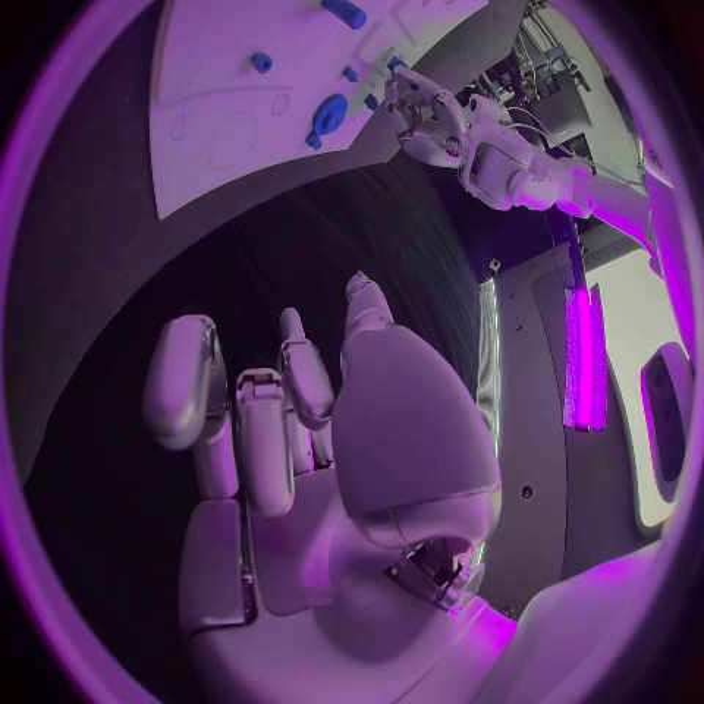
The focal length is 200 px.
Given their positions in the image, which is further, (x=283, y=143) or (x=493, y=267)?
(x=493, y=267)

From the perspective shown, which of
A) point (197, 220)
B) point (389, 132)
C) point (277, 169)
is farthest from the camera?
point (389, 132)

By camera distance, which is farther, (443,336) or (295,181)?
(443,336)

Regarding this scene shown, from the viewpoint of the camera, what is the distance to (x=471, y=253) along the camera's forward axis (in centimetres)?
258.7

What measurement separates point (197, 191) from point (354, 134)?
1.074 feet

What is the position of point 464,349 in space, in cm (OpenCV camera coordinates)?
(100.4, -1.4, 151.5)

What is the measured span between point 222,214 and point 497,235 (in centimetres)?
341.6

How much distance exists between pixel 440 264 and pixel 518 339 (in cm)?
111.6

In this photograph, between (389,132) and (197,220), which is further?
(389,132)

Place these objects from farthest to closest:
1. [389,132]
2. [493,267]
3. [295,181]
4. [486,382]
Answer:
[493,267] > [486,382] > [389,132] > [295,181]

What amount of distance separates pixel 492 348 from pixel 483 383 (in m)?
0.432

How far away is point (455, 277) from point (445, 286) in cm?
44.7

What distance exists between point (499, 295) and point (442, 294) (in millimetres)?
1695

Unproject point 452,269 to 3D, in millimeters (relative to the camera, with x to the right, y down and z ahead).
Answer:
(1105, -693, 1824)

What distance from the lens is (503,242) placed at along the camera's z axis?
89.53 inches

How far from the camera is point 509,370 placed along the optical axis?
4.955 feet

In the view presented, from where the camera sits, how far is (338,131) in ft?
0.897

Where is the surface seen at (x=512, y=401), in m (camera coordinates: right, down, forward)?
(1.418, 0.338, 1.317)

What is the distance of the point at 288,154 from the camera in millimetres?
238

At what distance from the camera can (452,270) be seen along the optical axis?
5.941ft

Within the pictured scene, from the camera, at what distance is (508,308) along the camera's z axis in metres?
2.003

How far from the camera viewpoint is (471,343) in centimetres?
172.1

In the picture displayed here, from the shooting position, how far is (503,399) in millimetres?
1387
